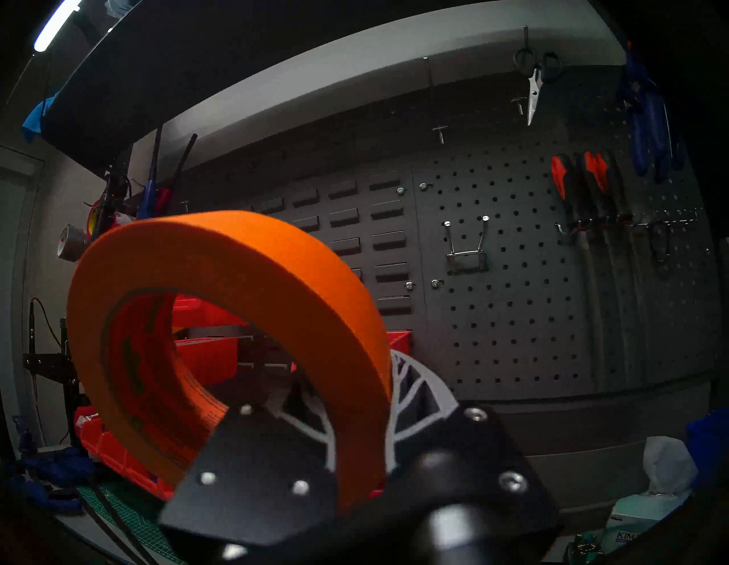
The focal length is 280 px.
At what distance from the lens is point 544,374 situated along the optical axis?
0.336 meters

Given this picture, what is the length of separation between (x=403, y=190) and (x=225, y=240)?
15.75 inches

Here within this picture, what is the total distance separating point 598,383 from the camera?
1.013ft

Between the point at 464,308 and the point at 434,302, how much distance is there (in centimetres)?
4.2

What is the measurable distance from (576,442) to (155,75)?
104.2 cm

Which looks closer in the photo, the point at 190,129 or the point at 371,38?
the point at 371,38

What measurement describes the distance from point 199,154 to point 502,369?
943 mm

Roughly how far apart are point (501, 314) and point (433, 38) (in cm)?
64.4

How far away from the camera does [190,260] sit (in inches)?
2.71

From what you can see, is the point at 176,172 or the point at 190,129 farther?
the point at 190,129

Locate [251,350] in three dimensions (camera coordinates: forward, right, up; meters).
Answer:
(0.497, -0.199, -0.130)

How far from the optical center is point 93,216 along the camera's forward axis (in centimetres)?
61.0

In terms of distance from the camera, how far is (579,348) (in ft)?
1.062

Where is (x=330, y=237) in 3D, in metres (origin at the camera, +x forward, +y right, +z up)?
(0.468, -0.050, 0.072)

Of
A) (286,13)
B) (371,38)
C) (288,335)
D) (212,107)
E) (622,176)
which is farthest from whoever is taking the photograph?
(212,107)

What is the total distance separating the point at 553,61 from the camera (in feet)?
0.898

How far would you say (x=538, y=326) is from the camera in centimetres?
34.6

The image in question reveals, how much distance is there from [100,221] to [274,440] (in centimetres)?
71.2

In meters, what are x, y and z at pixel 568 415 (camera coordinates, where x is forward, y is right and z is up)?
(0.323, 0.279, -0.181)

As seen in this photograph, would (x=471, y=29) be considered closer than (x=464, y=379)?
No

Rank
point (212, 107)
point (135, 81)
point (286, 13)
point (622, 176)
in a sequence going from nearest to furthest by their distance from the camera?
1. point (622, 176)
2. point (286, 13)
3. point (135, 81)
4. point (212, 107)

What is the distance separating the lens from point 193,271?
7.0 cm

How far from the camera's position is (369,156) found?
18.11 inches
